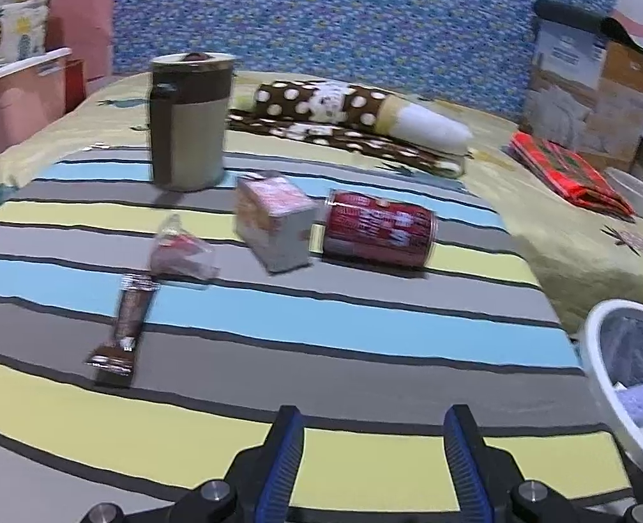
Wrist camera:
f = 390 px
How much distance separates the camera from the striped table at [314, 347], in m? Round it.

0.23

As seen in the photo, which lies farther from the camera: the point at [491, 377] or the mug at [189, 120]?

mug at [189, 120]

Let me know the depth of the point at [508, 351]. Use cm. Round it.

25

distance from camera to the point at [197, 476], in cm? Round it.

16

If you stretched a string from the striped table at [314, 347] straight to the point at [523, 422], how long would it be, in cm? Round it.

14

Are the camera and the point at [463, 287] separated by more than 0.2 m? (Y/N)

Y

